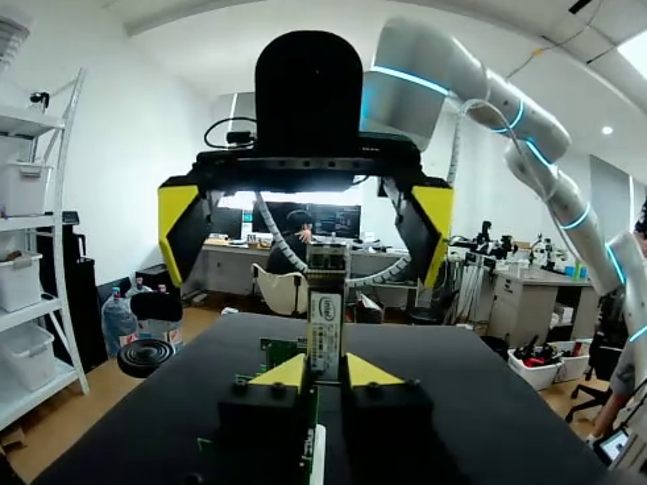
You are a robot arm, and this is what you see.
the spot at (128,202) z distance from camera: 1.98 m.
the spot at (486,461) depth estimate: 0.22 m.
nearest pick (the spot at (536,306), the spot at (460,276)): The spot at (536,306).
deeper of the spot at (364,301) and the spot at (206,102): The spot at (206,102).
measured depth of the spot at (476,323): 2.35 m.
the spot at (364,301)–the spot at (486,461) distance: 2.19 m.
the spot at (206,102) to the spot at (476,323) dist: 3.96 m.
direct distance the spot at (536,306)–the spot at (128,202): 3.38 m.
